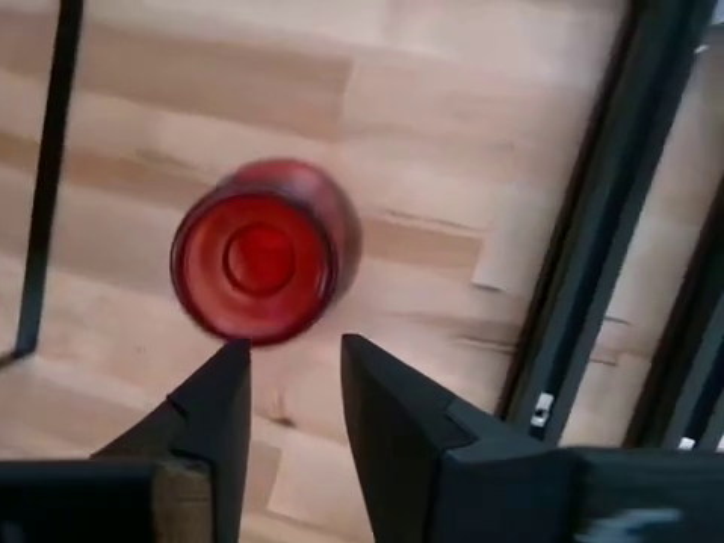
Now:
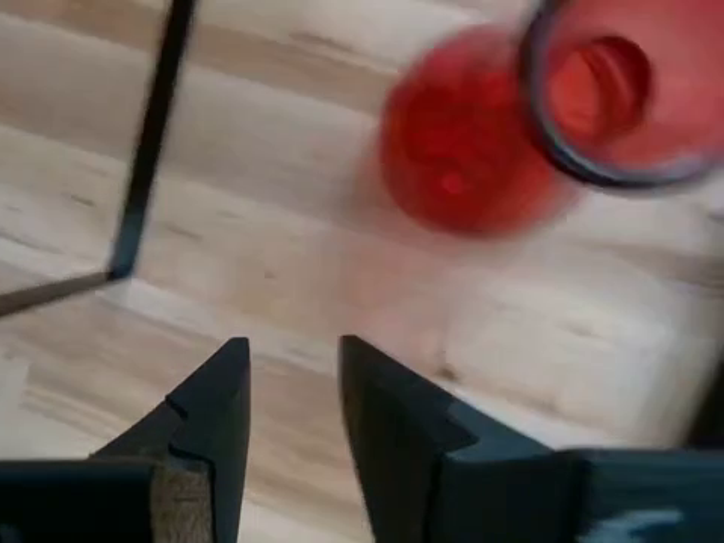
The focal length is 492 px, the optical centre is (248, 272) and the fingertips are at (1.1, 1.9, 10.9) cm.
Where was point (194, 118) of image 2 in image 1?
[69, 225]
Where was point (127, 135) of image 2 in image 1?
[21, 240]
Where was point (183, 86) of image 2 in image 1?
[61, 199]
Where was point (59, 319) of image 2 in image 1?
out of view
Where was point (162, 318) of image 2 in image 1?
[63, 386]
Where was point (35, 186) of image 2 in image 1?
out of view
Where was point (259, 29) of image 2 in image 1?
[113, 151]
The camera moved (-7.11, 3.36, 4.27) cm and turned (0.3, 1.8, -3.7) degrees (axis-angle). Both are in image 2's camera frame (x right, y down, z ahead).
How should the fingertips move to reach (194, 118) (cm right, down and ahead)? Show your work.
In image 1: (69, 225)
Lens distortion: small
Without the rotation = (69, 225) rotated by (-0.3, -1.8, 3.7) degrees = (55, 215)
Disparity in x = 55 - 194 = -139 px
Pixels from centre = 55 - 248 = -193 px
Depth = (focal length * move right - pixels from centre * move ahead) / disparity = (492 * (-7.11) - (-193) * 4.27) / (-139) = (-3498.12 - (-824.11)) / (-139) = -2674.01 / (-139) = 19.2 cm
Right of the camera = (x - centre x) * depth / focal length = (194 - 248) * 19.2 / 492 = -2.1 cm
Down from the camera = (y - centre y) * depth / focal length = (118 - 272) * 19.2 / 492 = -6.0 cm
From the fingertips = (right, down, depth) - fingertips = (-2.1, -6.0, 19.2) - (1.1, 1.9, 10.9) = (-3.2, -7.9, 8.3) cm
Between the fingers? no
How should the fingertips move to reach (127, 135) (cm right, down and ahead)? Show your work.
In image 1: (21, 240)
Lens distortion: small
Without the rotation = (21, 240) rotated by (-0.3, -1.8, 3.7) degrees = (5, 227)
Disparity in x = 5 - 127 = -122 px
Pixels from centre = 5 - 248 = -243 px
Depth = (focal length * move right - pixels from centre * move ahead) / disparity = (492 * (-7.11) - (-243) * 4.27) / (-122) = (-3498.12 - (-1037.61)) / (-122) = -2460.51 / (-122) = 20.2 cm
Right of the camera = (x - centre x) * depth / focal length = (127 - 248) * 20.2 / 492 = -5.0 cm
Down from the camera = (y - centre y) * depth / focal length = (135 - 272) * 20.2 / 492 = -5.6 cm
From the fingertips = (right, down, depth) - fingertips = (-5.0, -5.6, 20.2) - (1.1, 1.9, 10.9) = (-6.1, -7.5, 9.3) cm
Between the fingers? no
